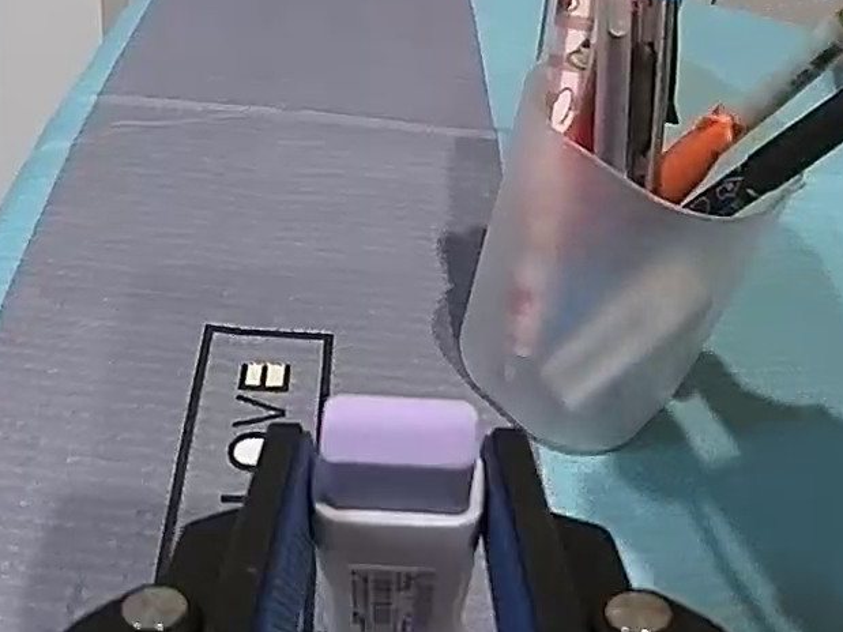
<question>How wide is the purple-capped eraser seen at (399, 455) from the gripper's point of view?</question>
<answer>2.2 cm</answer>
<question>Say the depth of the translucent plastic cup seen at (603, 289).</question>
<answer>19.7 cm</answer>
